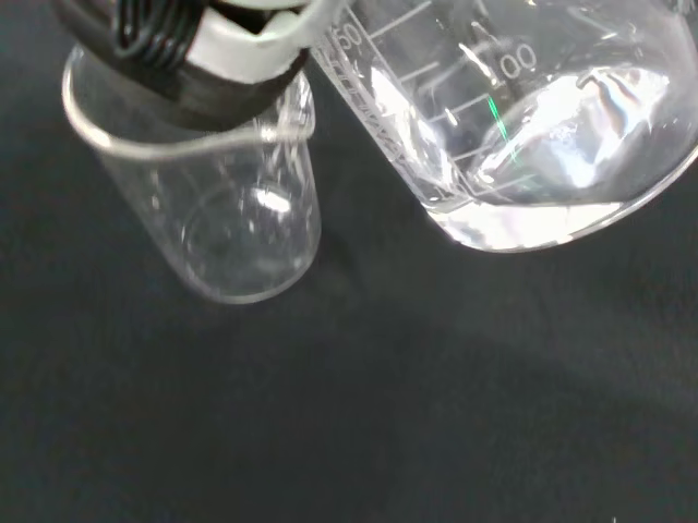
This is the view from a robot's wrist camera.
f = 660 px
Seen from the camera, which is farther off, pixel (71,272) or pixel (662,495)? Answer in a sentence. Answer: I'd go with pixel (71,272).
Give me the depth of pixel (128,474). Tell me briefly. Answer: Looks like 23.8 centimetres.
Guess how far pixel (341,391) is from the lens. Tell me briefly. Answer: 24.9 centimetres or so.
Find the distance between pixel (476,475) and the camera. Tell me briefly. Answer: 23.2 centimetres or so.
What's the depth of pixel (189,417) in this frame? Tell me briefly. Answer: Close to 24.7 centimetres.
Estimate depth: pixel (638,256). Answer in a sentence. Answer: I'd estimate 27.0 centimetres.
